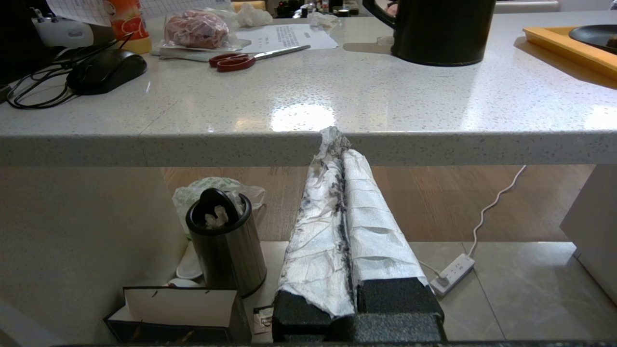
Straight-line distance, the power strip located at (453, 273) to the bin located at (224, 240): 778 mm.
Looking through the camera, point (613, 332) is about 960 mm away.
In this image, the depth of the power strip located at (453, 273) is roughly 1076 mm.
